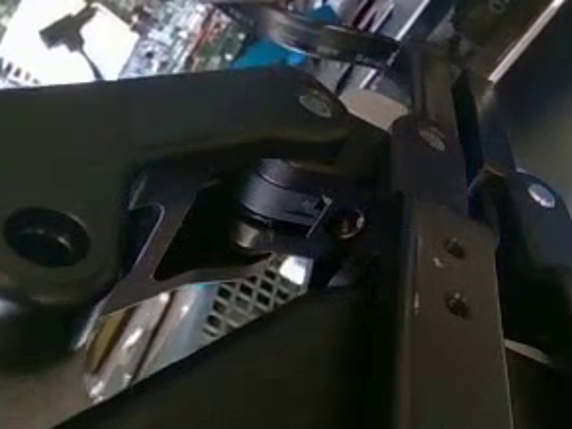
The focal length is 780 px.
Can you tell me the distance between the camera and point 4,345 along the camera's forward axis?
0.241 ft

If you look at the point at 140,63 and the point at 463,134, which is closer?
the point at 463,134

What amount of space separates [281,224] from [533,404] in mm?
43

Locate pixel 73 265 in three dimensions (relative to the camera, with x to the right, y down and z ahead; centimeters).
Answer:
(-1.9, 0.4, 7.4)

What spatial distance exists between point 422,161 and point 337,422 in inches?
1.90

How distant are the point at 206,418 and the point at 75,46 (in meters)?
0.276

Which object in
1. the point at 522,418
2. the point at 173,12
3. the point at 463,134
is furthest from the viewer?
the point at 173,12

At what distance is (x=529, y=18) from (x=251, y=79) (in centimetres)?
7.5

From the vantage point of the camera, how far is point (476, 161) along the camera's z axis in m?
0.129

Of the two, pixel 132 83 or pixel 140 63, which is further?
pixel 140 63

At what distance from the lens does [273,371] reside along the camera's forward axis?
0.079 meters

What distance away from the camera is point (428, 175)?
0.110 meters

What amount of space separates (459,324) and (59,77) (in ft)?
0.922

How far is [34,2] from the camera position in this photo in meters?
0.316

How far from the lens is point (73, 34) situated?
321 mm

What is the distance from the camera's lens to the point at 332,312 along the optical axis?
0.089m

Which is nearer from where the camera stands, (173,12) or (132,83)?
(132,83)

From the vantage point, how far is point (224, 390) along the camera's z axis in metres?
0.075

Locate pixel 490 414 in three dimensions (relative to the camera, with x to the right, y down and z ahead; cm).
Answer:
(1.9, 1.9, 7.4)

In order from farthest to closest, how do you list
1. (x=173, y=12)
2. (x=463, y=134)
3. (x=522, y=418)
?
(x=173, y=12)
(x=463, y=134)
(x=522, y=418)

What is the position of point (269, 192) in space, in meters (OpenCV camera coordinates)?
(-0.002, -0.003, 0.109)

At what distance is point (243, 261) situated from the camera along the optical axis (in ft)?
0.358

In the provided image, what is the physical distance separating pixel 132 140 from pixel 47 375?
0.027 meters
